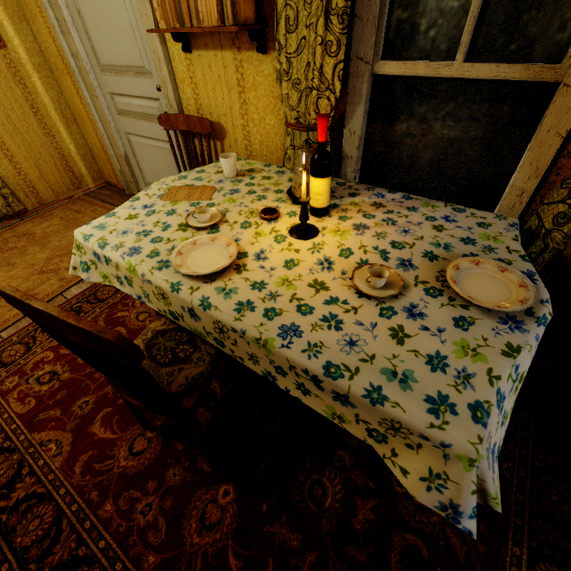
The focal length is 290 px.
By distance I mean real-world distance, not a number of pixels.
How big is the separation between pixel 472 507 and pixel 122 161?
4272 mm

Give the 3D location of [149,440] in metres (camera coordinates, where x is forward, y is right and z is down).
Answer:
(1.57, -0.75, 0.85)

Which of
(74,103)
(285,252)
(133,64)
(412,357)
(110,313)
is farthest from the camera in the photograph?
(74,103)

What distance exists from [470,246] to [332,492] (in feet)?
4.32

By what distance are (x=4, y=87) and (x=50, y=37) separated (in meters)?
0.70

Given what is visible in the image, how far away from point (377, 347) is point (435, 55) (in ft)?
4.89

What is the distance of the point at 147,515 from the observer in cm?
133

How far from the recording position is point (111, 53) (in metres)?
2.61

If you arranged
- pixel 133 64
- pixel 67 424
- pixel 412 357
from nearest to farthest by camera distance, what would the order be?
pixel 412 357
pixel 67 424
pixel 133 64

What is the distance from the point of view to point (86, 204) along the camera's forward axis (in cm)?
363

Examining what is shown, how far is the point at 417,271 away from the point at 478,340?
36cm

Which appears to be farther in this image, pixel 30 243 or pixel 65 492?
pixel 30 243

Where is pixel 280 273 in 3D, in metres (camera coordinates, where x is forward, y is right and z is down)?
(1.21, -0.02, -0.05)

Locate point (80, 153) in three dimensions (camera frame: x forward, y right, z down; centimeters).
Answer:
(371, -266, -172)

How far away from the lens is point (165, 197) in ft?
5.81

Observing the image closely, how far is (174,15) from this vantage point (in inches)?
68.3

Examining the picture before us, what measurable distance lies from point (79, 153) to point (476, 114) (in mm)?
4361

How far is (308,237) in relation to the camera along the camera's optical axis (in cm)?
138

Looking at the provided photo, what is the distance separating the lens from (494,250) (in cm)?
127

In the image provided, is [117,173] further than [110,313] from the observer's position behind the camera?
Yes

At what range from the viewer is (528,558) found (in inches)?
46.3

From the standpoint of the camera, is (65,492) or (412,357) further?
(65,492)

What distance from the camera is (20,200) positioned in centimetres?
338
